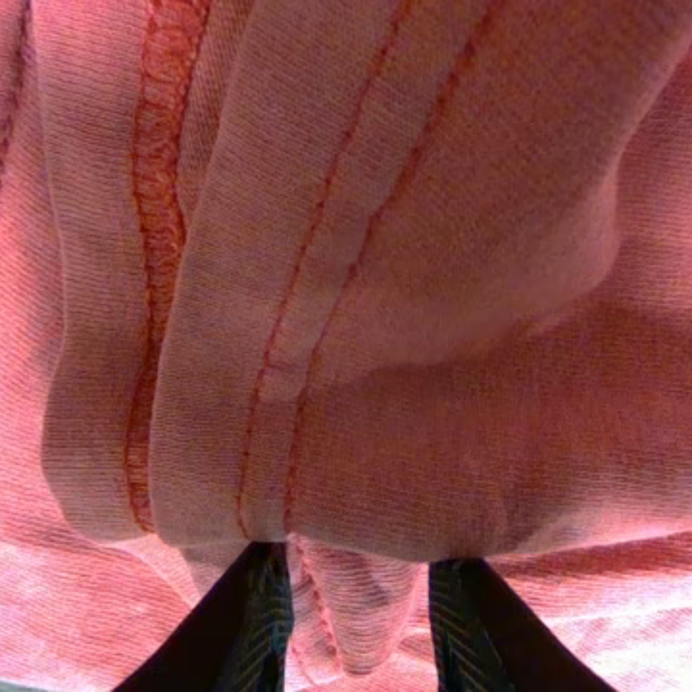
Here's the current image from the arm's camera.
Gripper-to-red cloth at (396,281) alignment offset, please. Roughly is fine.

1 cm to the right, 5 cm up.

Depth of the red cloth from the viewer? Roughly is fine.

Around 8 cm.

